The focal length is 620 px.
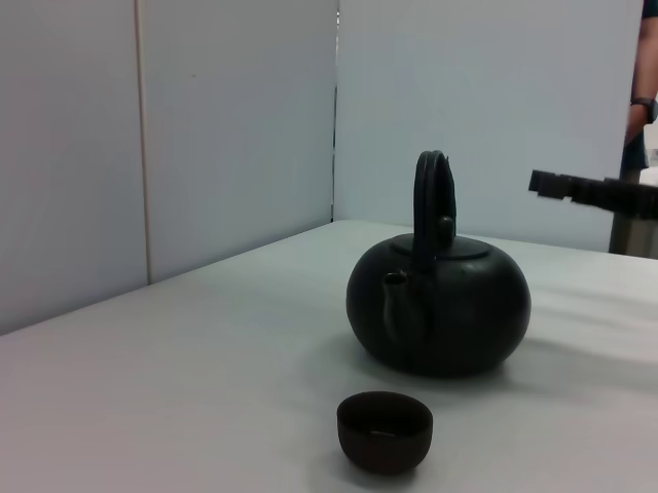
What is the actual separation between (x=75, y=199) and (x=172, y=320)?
0.454 feet

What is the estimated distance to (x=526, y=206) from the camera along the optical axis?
87.4 cm

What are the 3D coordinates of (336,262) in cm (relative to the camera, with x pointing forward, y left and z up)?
(75.2, -1.8, -1.6)

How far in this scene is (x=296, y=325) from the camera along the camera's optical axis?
1.791 ft

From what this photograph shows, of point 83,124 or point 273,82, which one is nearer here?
point 83,124

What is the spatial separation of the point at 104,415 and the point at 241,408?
0.084 metres

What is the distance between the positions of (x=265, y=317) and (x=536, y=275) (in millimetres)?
328

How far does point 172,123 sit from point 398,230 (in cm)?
40.1

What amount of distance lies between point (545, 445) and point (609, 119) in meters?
0.570

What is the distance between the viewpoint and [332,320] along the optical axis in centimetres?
55.9

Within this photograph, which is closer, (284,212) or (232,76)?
(232,76)

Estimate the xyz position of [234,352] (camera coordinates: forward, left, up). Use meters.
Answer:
(0.487, 0.068, -0.081)

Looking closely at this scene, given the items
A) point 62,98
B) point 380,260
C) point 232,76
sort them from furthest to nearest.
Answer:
point 232,76 > point 62,98 > point 380,260

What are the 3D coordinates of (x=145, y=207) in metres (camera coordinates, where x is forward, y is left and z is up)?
(0.636, 0.179, 0.042)

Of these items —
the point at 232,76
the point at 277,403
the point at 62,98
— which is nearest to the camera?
the point at 277,403

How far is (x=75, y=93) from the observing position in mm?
545

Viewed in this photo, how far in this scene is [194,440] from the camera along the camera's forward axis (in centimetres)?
36.5

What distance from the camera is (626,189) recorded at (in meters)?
0.470

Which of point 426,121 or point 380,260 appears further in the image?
point 426,121

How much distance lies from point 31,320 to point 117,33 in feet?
0.879

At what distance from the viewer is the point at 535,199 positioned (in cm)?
86.5

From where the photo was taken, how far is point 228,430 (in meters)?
0.374

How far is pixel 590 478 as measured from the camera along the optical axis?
0.335 m
